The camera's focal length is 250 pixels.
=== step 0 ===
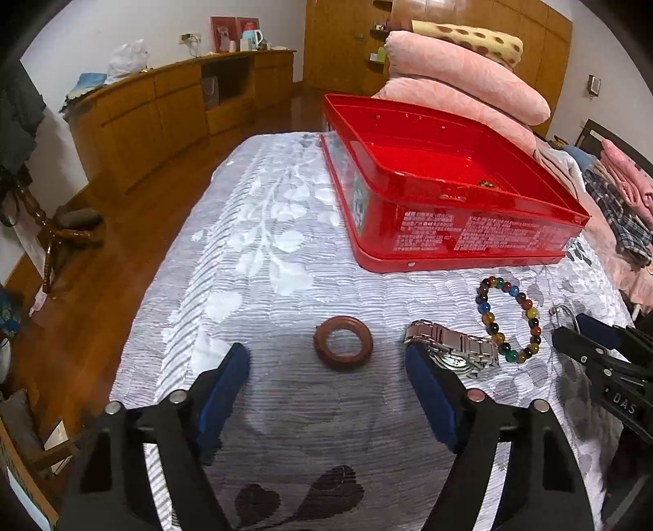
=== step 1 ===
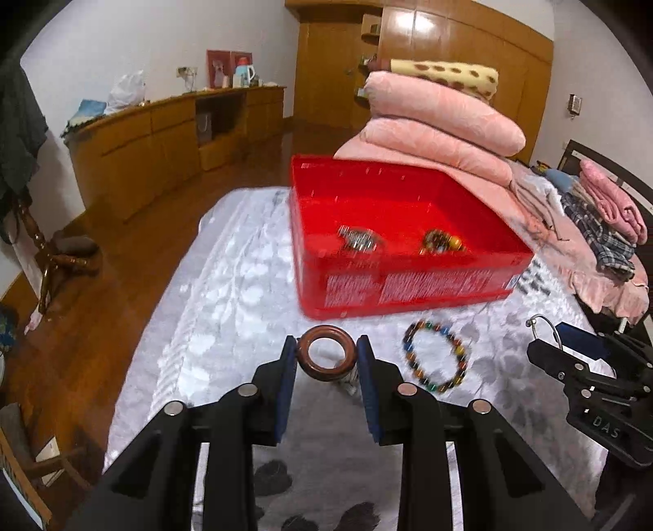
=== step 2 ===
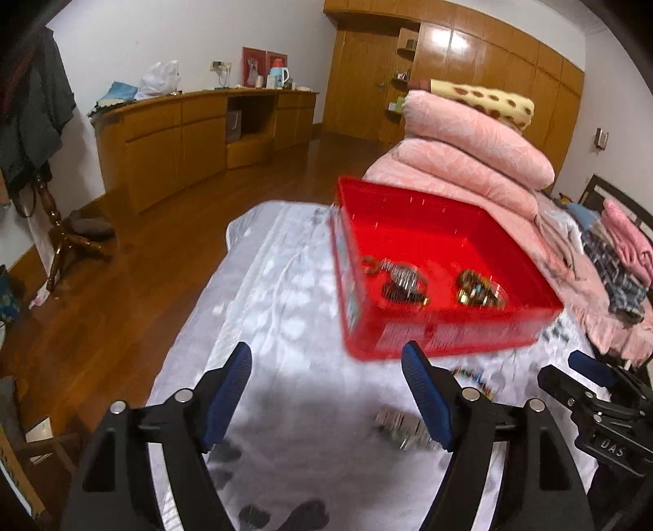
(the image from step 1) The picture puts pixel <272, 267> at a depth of 24.4 centimeters.
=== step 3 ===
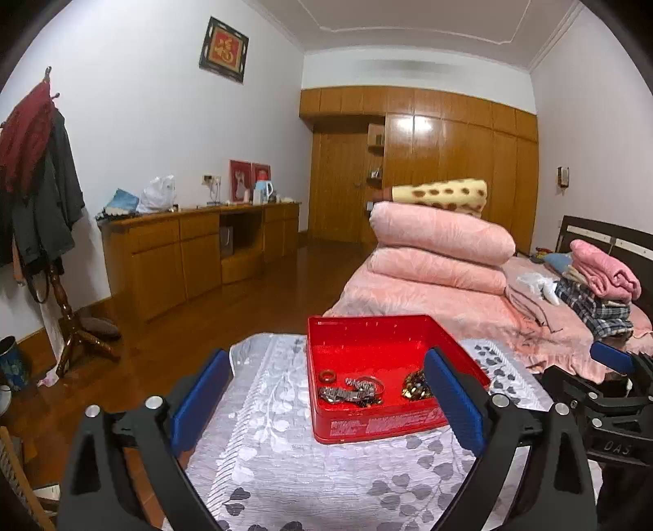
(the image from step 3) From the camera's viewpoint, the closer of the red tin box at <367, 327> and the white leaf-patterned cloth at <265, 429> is the white leaf-patterned cloth.
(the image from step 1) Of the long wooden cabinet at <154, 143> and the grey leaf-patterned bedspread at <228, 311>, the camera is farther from the long wooden cabinet.
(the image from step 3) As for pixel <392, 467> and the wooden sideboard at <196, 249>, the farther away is the wooden sideboard at <196, 249>.
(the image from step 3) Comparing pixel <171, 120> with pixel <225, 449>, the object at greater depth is pixel <171, 120>.
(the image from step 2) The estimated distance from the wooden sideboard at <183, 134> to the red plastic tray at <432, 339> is 154.5 centimeters.
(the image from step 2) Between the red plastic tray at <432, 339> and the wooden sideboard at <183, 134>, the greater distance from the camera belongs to the wooden sideboard.
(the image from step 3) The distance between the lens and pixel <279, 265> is 253.3 centimeters.
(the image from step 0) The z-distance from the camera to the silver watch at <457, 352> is 11.0 centimeters.
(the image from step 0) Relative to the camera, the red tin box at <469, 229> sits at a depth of 13.3 centimeters.
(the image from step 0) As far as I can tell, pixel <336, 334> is 12.8 centimeters from the camera.
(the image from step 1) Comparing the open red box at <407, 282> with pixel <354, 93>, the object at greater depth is pixel <354, 93>.
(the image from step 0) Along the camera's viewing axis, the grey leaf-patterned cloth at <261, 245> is 16.3 centimeters out.
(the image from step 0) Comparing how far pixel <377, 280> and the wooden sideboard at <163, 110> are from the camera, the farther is the wooden sideboard at <163, 110>.
